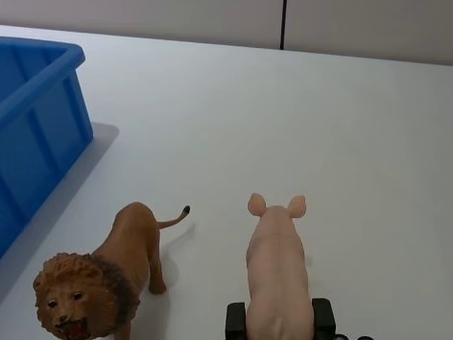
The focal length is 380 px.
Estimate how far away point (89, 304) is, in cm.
13.9
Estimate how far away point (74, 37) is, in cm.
47.0
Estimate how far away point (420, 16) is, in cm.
43.7
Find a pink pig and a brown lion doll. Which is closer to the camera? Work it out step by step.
Pink pig: pixel (274, 276), depth ≈ 16.6 cm
Brown lion doll: pixel (98, 285), depth ≈ 14.4 cm
Depths: 14.4 < 16.6
Answer: brown lion doll
